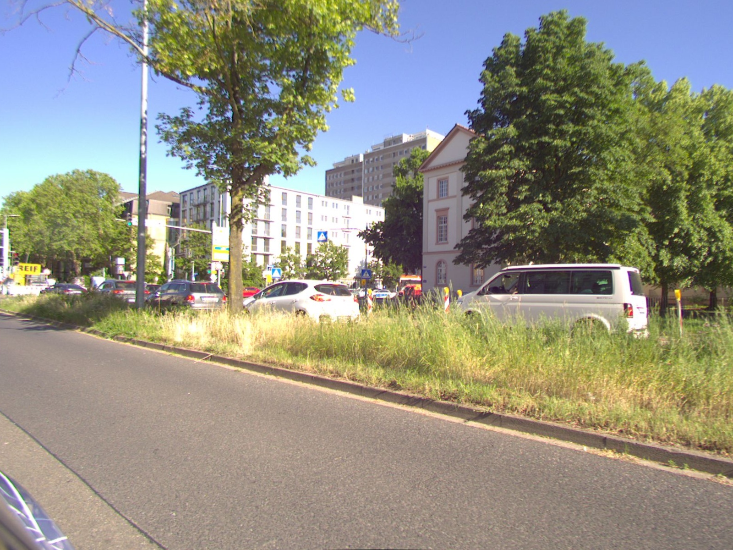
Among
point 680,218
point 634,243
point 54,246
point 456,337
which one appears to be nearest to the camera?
point 456,337

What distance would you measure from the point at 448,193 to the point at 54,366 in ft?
120

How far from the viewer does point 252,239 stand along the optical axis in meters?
77.0

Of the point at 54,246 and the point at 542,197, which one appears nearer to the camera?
the point at 542,197

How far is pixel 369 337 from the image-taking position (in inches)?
272

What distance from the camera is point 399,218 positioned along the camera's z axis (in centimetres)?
4505

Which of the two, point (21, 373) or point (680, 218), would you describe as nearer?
point (21, 373)

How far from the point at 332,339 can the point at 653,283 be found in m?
7.29

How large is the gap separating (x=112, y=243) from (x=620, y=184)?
7252cm

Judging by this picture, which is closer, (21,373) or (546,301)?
(21,373)

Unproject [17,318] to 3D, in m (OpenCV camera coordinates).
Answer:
(-14.77, 1.78, 19.92)

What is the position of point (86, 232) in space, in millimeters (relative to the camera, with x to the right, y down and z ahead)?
(-47167, -7038, 78983)

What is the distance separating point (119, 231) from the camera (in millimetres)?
73696

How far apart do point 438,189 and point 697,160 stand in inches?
799

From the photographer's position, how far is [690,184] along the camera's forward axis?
1367 inches

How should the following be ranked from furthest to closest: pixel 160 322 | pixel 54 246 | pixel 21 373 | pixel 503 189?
pixel 54 246 > pixel 503 189 > pixel 160 322 > pixel 21 373

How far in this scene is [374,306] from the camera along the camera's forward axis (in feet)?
25.7

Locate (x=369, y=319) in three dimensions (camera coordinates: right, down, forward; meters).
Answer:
(0.04, 0.69, 7.30)

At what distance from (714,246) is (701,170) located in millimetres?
5551

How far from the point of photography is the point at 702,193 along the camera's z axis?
108ft

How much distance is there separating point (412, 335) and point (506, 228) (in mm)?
17111

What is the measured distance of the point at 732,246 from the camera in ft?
105

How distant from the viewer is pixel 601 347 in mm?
4644
